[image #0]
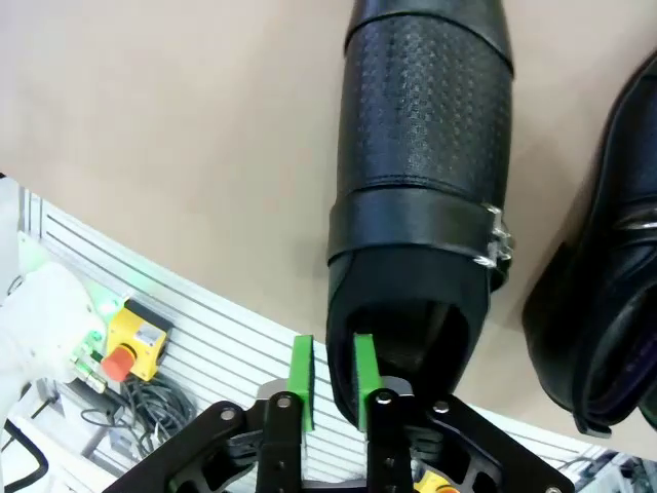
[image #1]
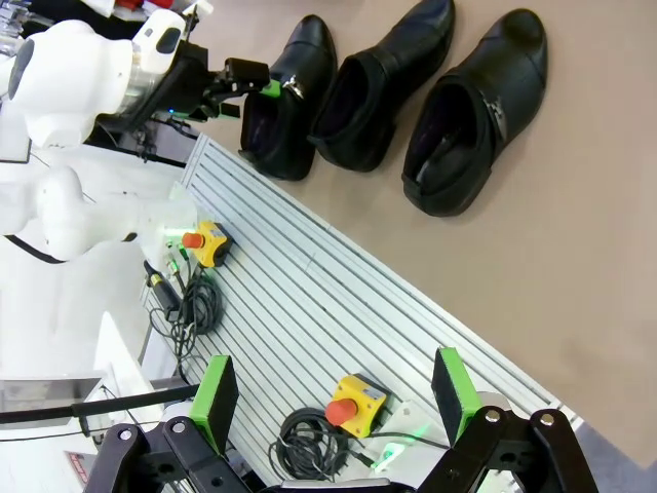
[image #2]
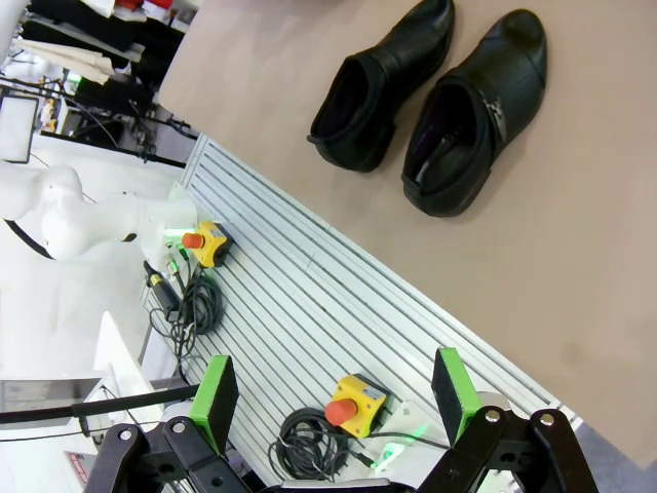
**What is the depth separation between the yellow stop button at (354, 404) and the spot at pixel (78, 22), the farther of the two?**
roughly 25.8 inches

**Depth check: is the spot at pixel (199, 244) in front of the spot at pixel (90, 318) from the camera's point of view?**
yes

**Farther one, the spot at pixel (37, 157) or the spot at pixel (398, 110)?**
the spot at pixel (37, 157)

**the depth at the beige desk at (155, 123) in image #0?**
roughly 8.6 inches

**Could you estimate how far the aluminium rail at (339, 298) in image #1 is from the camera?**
roughly 25.8 inches

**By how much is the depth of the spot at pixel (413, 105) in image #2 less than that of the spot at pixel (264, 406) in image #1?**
12.4 inches

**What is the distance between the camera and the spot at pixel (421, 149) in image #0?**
roughly 4.8 inches

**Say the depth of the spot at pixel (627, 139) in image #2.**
roughly 11.3 inches

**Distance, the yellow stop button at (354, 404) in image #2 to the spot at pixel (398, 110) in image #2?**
roughly 16.9 inches

